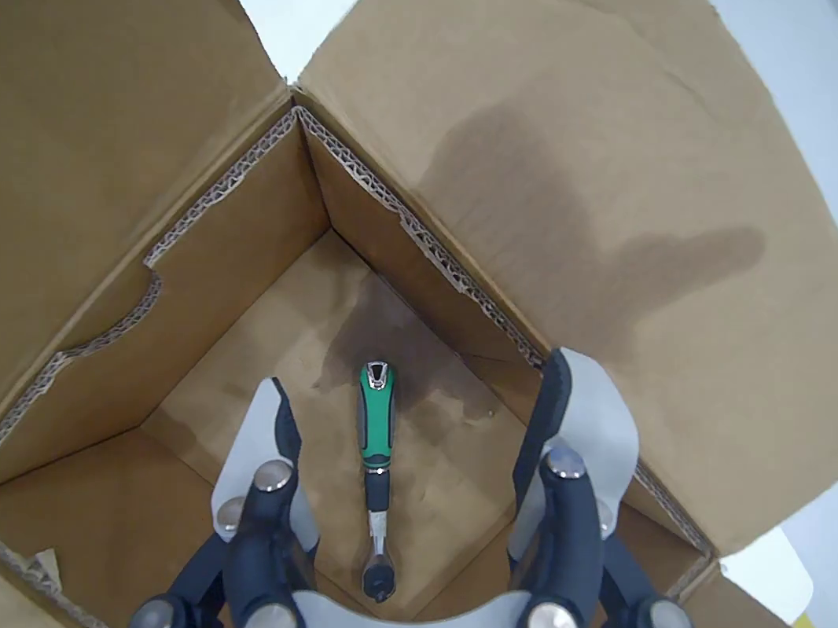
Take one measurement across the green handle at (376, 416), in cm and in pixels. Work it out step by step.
Physical size: about 8.3 cm
Endpoints: (376, 361), (376, 468)
Size in the image = 468 - 361 = 107 px
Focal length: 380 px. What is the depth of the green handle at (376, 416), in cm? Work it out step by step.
Distance = focal length * physical size / size in the image = 380 * 8.3 / 107 = 29.5 cm
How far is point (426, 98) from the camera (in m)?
0.138
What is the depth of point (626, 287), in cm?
15.2
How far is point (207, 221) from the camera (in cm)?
15.6
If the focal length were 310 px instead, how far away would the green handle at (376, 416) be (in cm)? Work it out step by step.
Distance = focal length * physical size / size in the image = 310 * 8.3 / 107 = 24.0 cm
